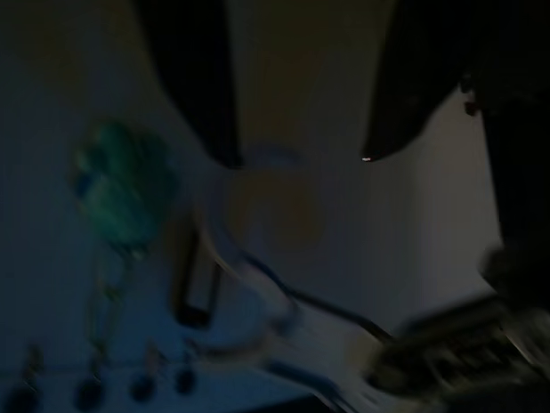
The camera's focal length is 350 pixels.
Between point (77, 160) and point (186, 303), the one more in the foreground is point (77, 160).
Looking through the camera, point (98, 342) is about 25.2 cm away.
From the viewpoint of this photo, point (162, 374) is 29.1 cm away.
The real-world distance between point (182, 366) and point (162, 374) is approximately 2.1 cm.
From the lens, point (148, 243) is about 28.5 cm away.
